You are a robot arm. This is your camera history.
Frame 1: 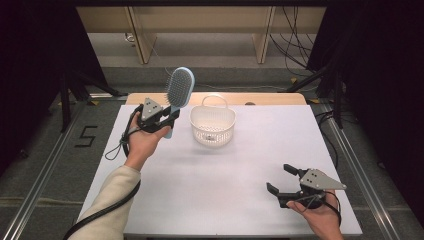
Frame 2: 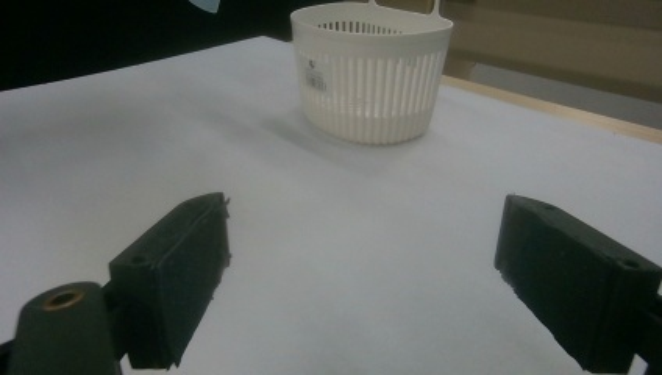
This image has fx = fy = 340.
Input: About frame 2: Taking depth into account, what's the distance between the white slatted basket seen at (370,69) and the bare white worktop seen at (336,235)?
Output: ~14.4 cm
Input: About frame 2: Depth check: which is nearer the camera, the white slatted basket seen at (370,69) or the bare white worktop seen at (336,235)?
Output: the bare white worktop
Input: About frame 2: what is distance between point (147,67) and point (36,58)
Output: ~16.4 cm
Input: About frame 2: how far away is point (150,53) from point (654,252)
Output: ~70.9 cm
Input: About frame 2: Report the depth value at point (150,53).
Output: ~59.9 cm
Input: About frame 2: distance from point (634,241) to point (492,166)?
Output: ~11.0 cm
